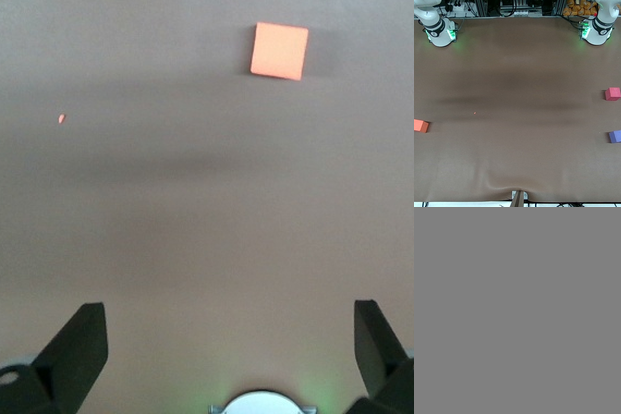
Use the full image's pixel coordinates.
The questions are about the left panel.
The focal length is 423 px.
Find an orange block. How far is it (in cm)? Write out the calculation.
Pixel: (279, 50)
Edge pixels: (253, 47), (304, 54)
Size in pixels = sqrt((304 - 253)**2 + (54 - 47)**2) = 51 px
Real size ~ 6.1 cm
Distance from the camera = focal length * real size / size in pixels = 423 * 6.1 / 51 = 50.6 cm
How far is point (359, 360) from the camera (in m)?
0.141
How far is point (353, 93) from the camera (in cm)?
56.4
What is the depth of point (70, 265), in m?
0.654
